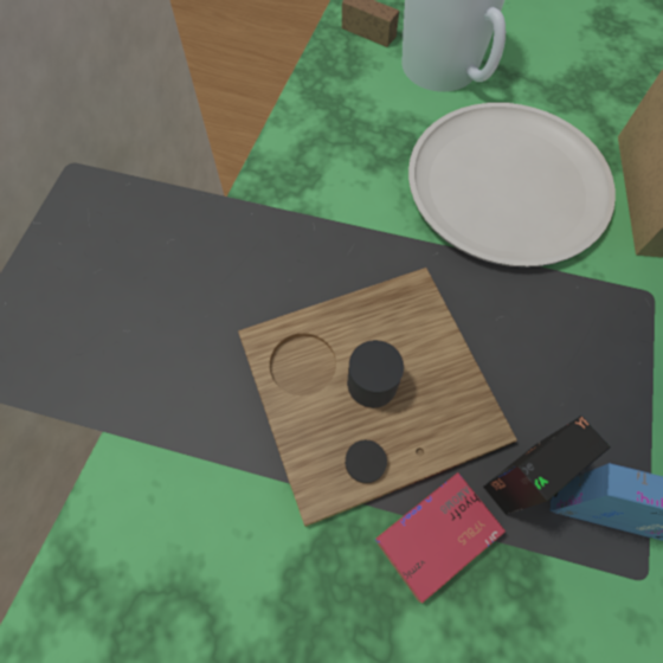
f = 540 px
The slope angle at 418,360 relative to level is 0 degrees.
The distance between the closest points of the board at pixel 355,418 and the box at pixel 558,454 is 1.0 centimetres.
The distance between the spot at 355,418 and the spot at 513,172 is 28.5 centimetres.
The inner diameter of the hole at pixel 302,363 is 5.2 centimetres.
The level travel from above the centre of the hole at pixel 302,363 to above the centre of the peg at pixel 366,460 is 8.9 centimetres.
